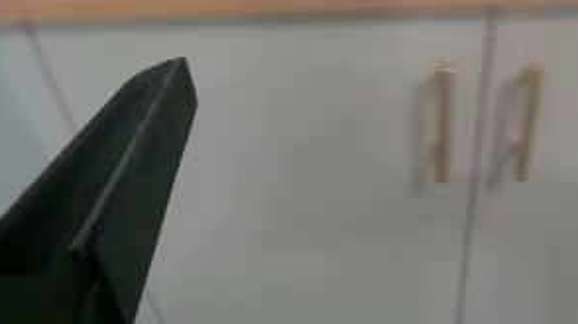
What depth does the camera see the spot at pixel (354, 230) at? -> 27.5 inches
Please verify whether the lens is less than 56 inches from the white cupboard doors @ (346, 195). -> Yes
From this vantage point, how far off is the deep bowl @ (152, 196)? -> I can't spot any deep bowl.
